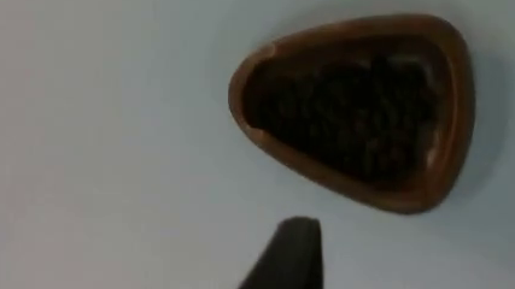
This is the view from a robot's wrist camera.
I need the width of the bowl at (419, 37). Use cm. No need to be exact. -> Maybe 9 centimetres.
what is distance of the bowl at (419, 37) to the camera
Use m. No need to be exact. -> Looks like 0.27 metres.
